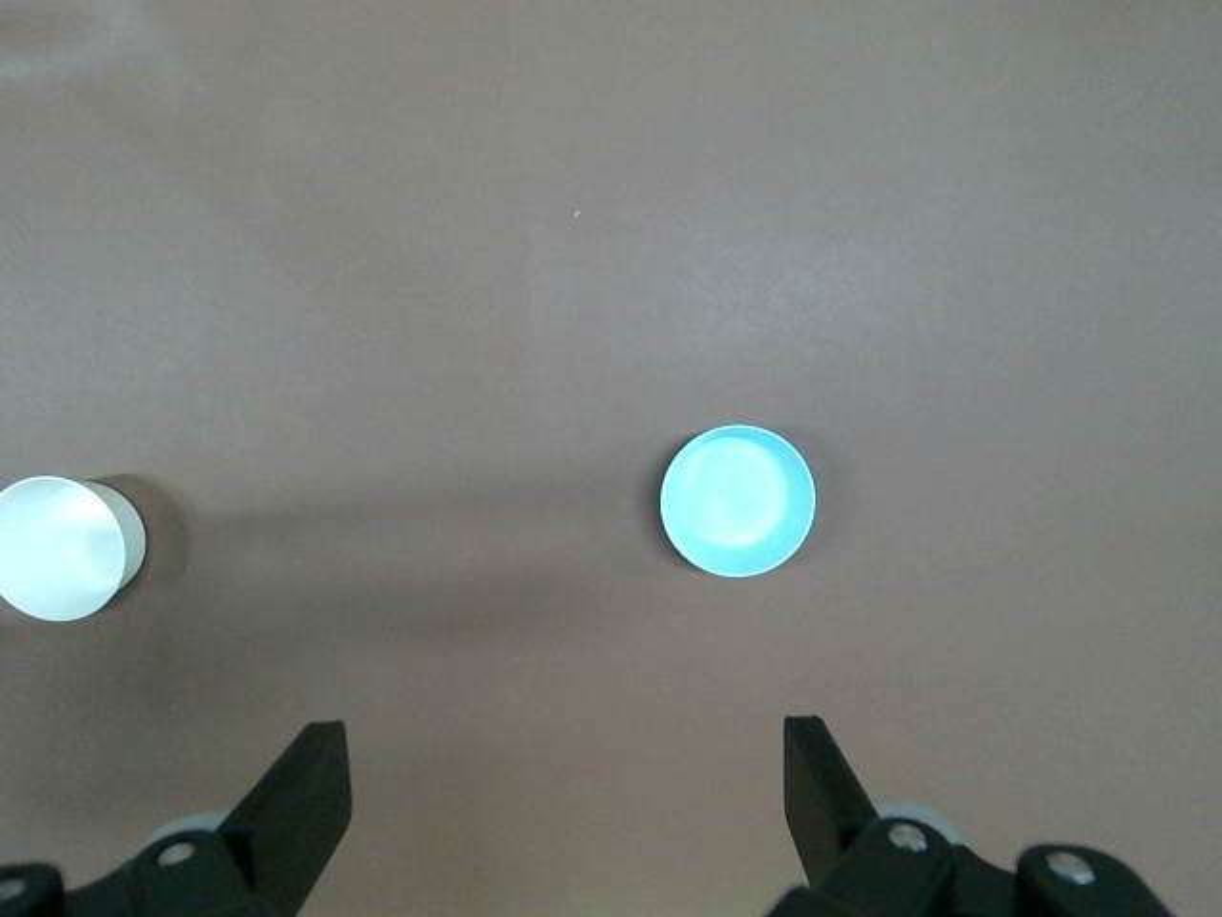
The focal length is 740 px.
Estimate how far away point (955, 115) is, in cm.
57.4
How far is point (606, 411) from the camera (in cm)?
61.0
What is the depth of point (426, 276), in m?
0.60
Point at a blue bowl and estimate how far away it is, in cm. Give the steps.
Pixel: (737, 501)
Edges: (659, 501), (816, 501)
Span in the image = 816 - 659 = 157 px
True span ~ 12.3 cm
Depth = focal length * true span / span in the image = 740 * 12.3 / 157 = 58.0 cm
